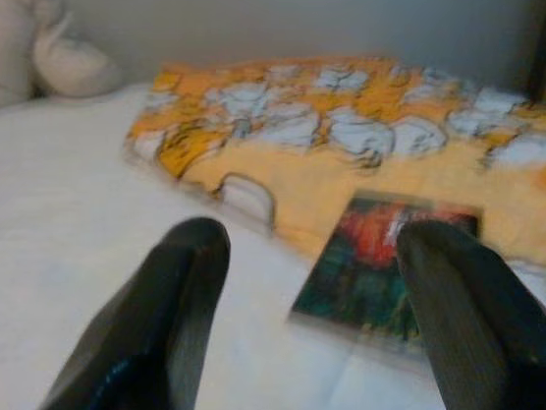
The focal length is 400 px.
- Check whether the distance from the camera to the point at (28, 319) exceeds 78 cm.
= nope
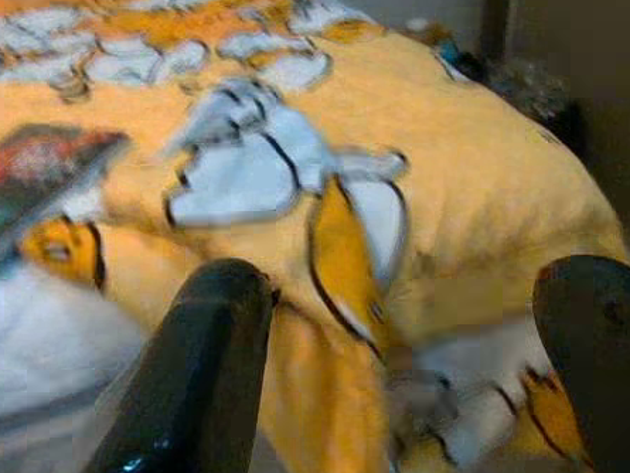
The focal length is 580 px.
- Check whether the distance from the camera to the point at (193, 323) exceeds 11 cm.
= nope
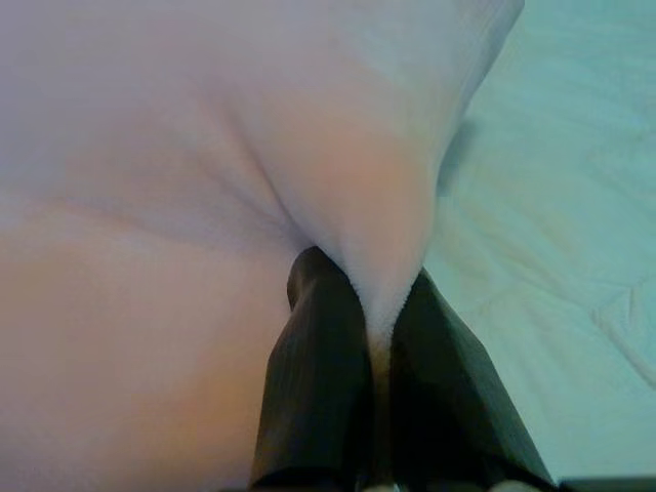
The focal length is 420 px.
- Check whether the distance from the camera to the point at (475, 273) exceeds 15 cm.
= yep
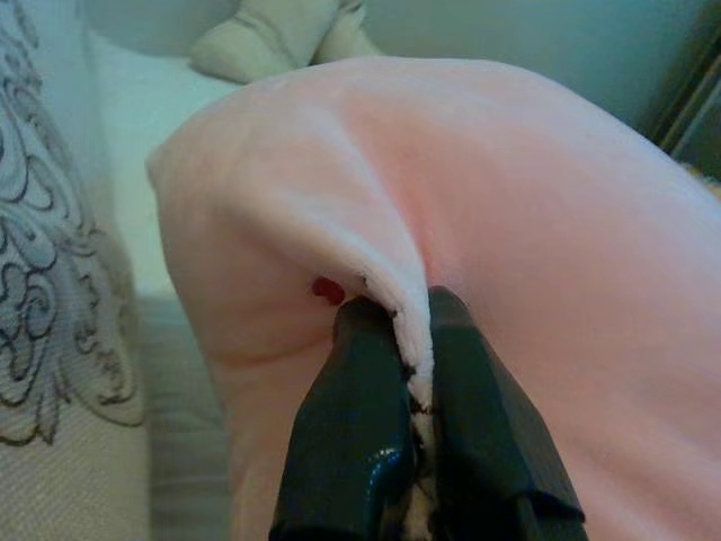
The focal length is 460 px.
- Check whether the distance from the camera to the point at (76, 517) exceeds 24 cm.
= nope
